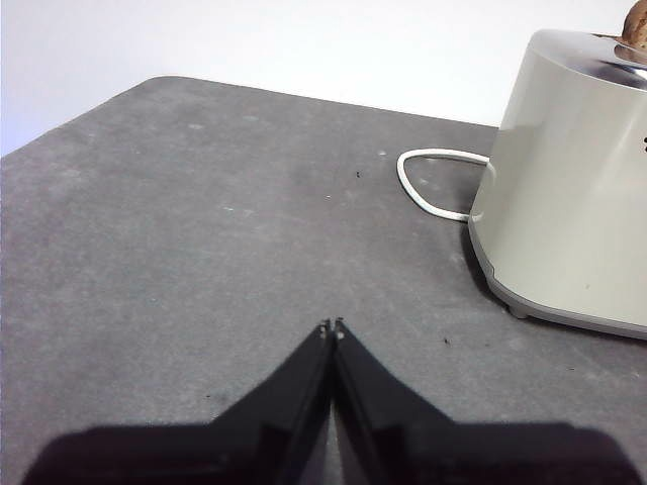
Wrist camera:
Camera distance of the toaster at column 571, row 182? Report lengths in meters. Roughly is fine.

Around 0.28 meters.

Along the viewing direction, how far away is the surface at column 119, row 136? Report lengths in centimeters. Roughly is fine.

It's about 51 centimeters away.

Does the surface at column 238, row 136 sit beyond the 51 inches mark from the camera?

No.

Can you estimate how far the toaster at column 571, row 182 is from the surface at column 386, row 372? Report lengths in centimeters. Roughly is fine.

Straight line: 23 centimeters.

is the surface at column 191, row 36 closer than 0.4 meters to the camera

No.

